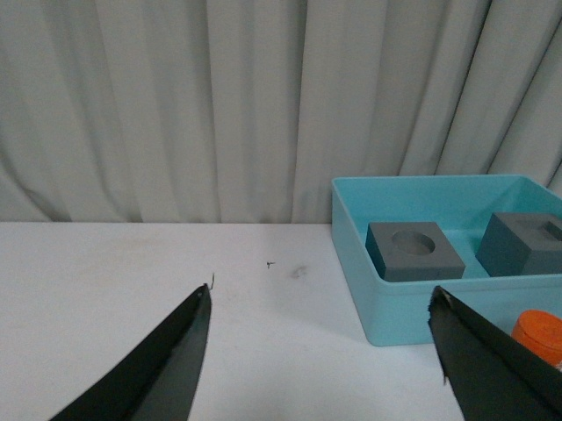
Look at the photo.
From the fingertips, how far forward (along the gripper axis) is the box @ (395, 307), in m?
0.179 m
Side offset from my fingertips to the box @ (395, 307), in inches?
right 4.2 in
